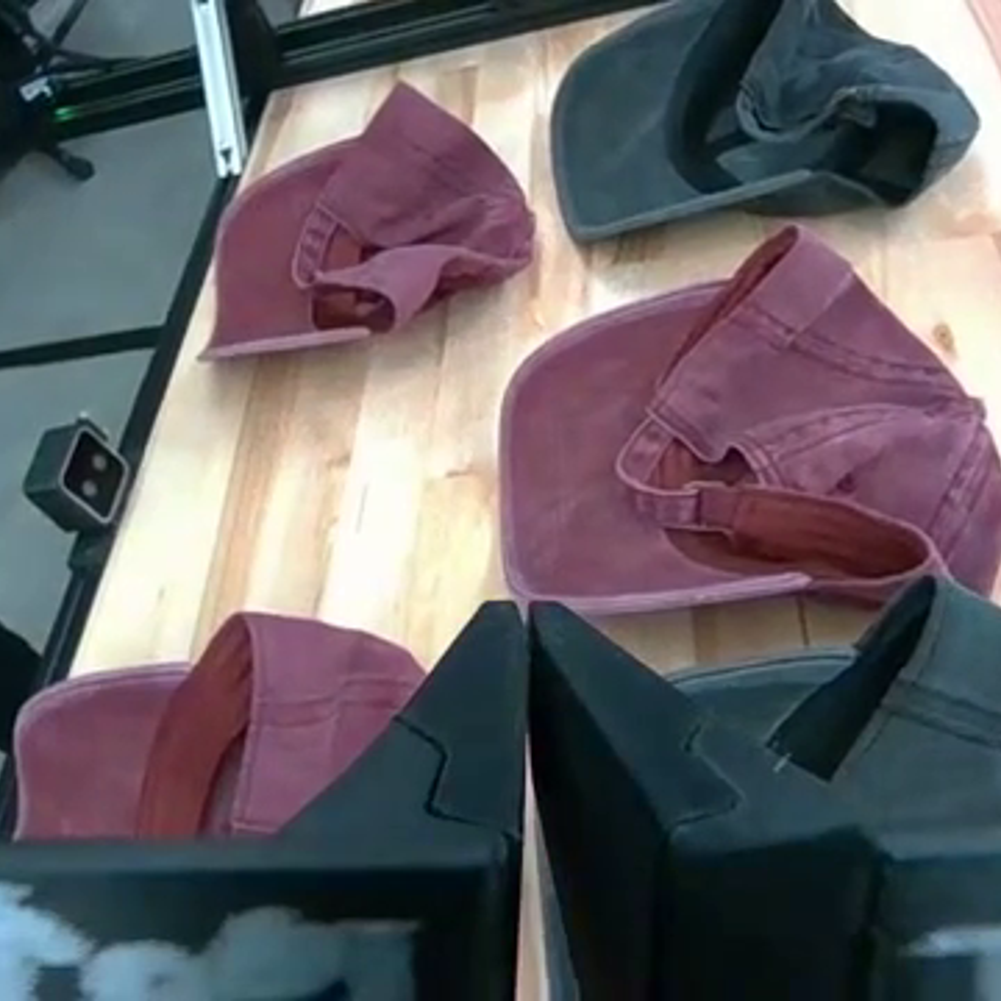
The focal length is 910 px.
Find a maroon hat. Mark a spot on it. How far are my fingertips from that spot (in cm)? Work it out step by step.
Where the fingertips would meet: pixel (541, 652), depth ≈ 10.9 cm
Maroon hat: pixel (749, 457), depth ≈ 40.1 cm
Forward = object depth − fingertip depth = 40.1 − 10.9 = 29.2 cm
Right of the fingertips ≈ 12.1 cm
Down from the fingertips ≈ -3.6 cm
Total distance = √(forward² + right² + down²) = √(29.2² + 12.1² + (-3.6)²) = 31.8 cm
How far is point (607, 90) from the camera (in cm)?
56.0
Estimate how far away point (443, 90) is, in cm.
68.9
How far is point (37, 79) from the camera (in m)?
0.81
